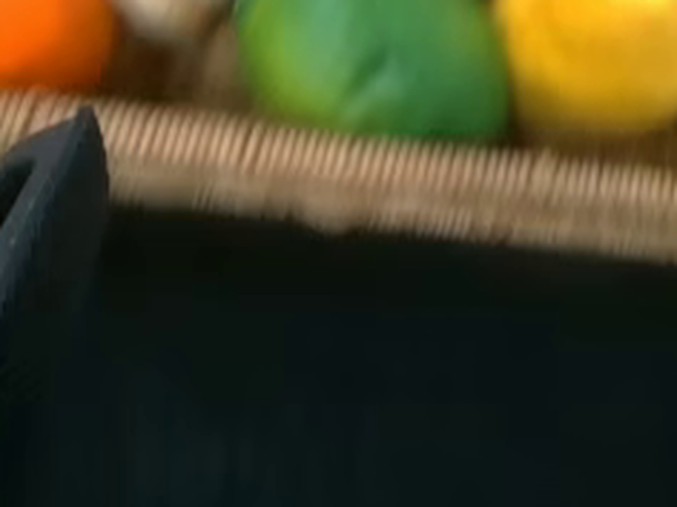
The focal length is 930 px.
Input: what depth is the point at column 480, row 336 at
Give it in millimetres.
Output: 306 mm
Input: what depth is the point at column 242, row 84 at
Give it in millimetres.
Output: 303 mm
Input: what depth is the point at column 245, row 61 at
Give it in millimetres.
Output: 262 mm
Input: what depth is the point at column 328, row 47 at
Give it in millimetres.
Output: 246 mm
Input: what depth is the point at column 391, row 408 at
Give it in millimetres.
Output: 299 mm
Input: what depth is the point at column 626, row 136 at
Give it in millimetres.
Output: 283 mm
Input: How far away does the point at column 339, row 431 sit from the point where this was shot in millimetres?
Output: 296 mm
